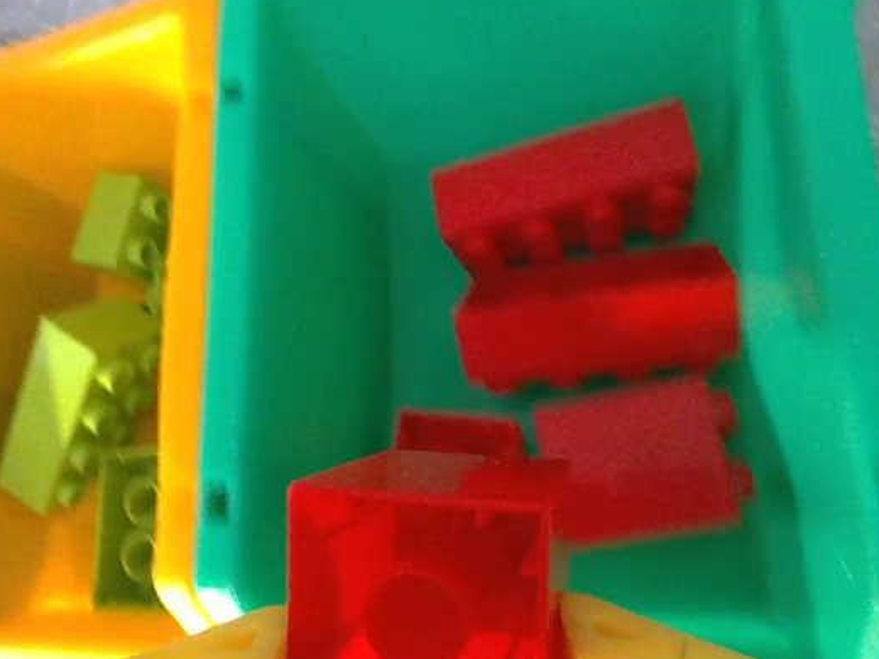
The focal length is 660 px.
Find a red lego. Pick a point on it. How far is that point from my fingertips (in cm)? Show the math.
Where the fingertips would meet: at (423, 635), depth ≈ 9.3 cm
Red lego: at (656, 473), depth ≈ 14.2 cm
Forward = object depth - fingertip depth = 14.2 - 9.3 = 4.9 cm
Right of the fingertips ≈ 5.1 cm
Down from the fingertips ≈ -1.6 cm
Straight-line distance = sqrt(forward^2 + right^2 + down^2) = sqrt(4.9^2 + 5.1^2 + (-1.6)^2) = 7.3 cm
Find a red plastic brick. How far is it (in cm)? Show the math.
Location: (611, 178)
Opposite edges: (441, 233), (699, 161)
Size in pixels = sqrt((699 - 441)^2 + (233 - 161)^2) = 268 px
Real size ≈ 6.3 cm
Depth = focal length * real size / size in pixels = 660 * 6.3 / 268 = 15.5 cm
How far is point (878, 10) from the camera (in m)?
0.175
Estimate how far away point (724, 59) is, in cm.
15.0
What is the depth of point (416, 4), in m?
0.150
